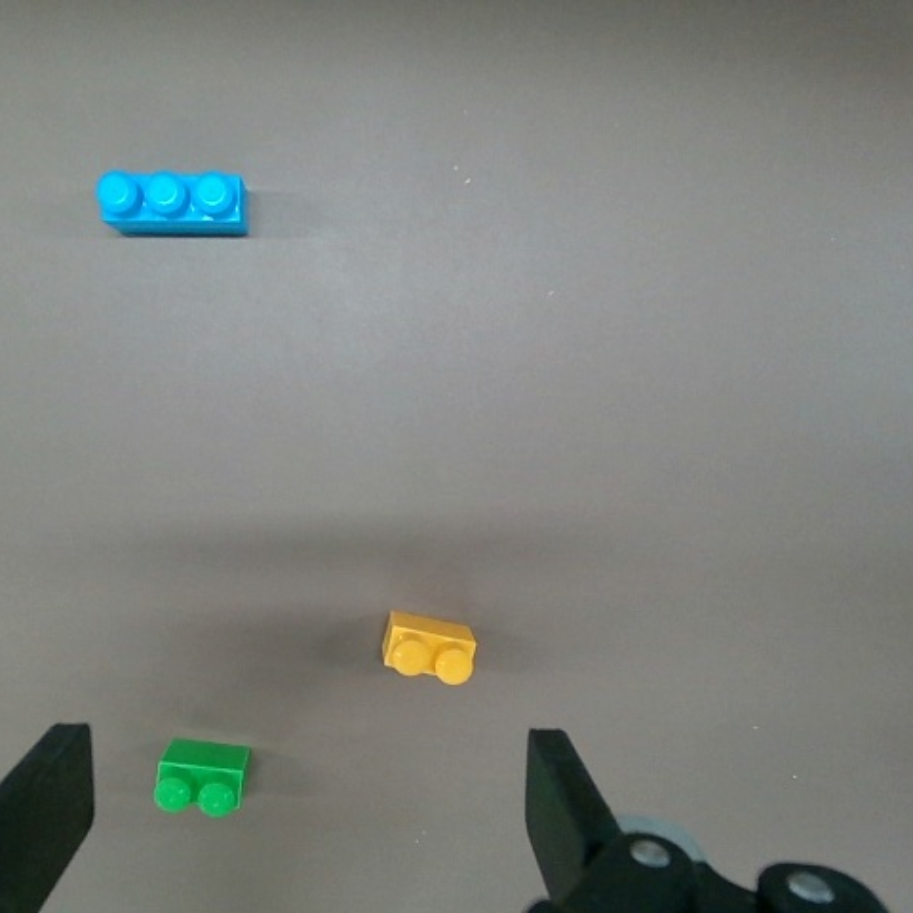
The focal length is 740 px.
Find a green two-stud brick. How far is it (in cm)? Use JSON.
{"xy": [204, 777], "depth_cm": 53.3}
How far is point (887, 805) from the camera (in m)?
0.591
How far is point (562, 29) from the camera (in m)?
0.520
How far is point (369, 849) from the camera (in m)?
0.588
